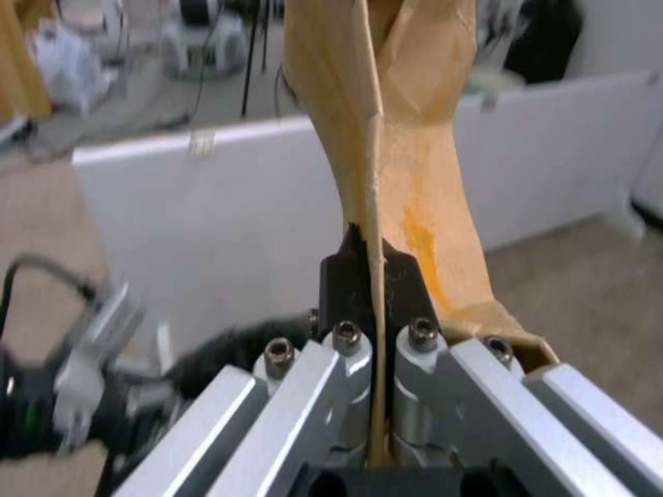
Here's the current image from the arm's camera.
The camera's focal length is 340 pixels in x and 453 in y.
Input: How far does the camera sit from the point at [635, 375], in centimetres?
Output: 84.9 centimetres or so.
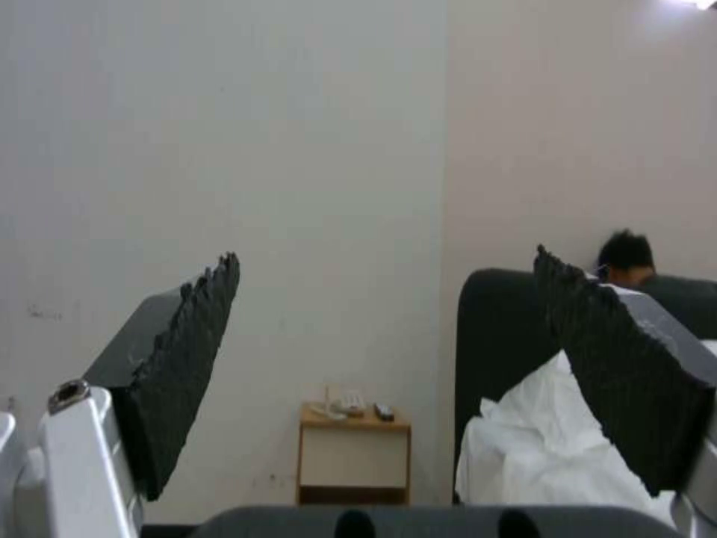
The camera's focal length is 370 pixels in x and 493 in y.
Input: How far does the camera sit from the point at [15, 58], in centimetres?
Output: 147.2 centimetres or so.
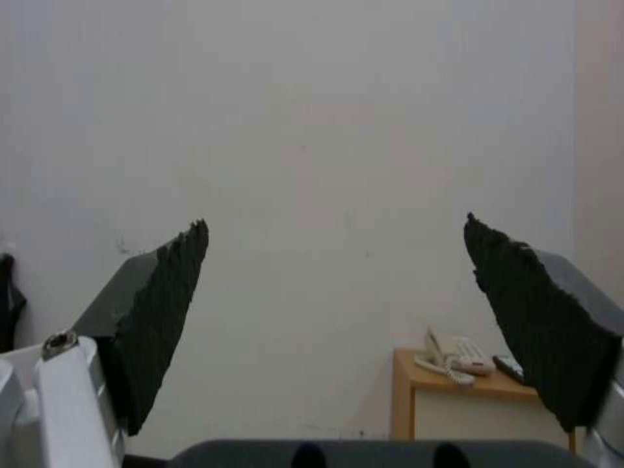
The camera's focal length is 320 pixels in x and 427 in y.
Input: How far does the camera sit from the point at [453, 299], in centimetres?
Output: 111.3 centimetres or so.
